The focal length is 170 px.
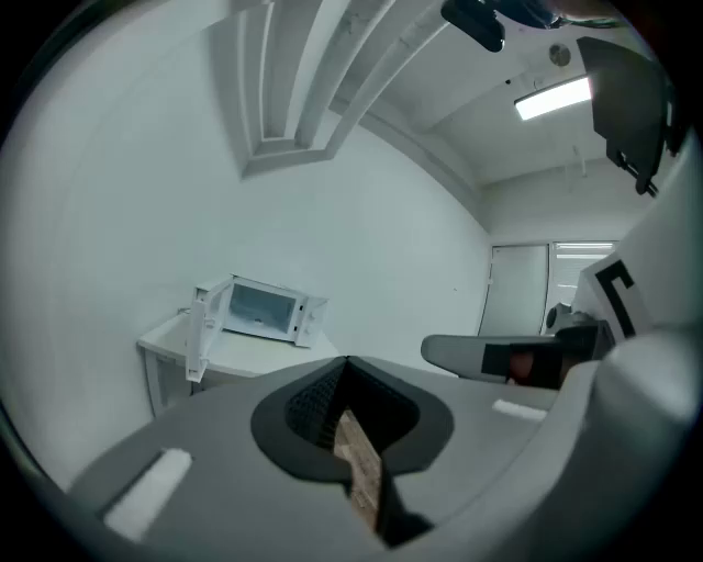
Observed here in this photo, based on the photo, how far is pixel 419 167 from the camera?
148.3 centimetres

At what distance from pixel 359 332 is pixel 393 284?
481mm

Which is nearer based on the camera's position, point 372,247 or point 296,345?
point 296,345

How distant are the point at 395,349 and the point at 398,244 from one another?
0.946 metres

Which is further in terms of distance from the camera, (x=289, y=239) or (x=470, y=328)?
(x=470, y=328)

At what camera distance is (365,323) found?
4.188 ft

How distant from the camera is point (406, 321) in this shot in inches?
57.23

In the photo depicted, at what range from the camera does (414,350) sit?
1.518 metres

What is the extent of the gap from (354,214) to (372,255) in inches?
13.45

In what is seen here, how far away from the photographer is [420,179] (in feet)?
4.869

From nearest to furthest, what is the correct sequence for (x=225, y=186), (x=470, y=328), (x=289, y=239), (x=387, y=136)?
(x=225, y=186), (x=289, y=239), (x=387, y=136), (x=470, y=328)

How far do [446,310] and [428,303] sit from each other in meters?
0.333

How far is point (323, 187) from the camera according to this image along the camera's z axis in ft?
3.579

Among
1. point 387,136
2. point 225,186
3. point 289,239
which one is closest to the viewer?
point 225,186

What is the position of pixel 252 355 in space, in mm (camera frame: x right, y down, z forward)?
(-372, 288, 532)

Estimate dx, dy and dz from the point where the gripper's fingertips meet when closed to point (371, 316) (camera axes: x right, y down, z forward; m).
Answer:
(0.150, 0.256, 1.187)

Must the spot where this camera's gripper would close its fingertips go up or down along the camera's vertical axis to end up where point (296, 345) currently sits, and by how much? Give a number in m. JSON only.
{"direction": "down", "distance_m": 0.271}

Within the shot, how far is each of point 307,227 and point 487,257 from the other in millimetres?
2607

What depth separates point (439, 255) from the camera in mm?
1618

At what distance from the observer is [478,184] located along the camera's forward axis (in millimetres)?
2258

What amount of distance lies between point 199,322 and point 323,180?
1.142 metres

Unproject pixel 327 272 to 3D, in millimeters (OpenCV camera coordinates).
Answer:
(-166, -37, 1136)

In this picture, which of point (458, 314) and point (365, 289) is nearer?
point (365, 289)

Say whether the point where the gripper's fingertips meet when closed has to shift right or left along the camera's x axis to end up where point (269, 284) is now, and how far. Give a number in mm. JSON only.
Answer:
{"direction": "left", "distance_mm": 356}

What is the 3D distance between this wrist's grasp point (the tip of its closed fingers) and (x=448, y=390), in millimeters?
62

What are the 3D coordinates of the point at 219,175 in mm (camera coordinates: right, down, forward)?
(-622, -484, 579)

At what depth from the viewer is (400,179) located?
54.02 inches
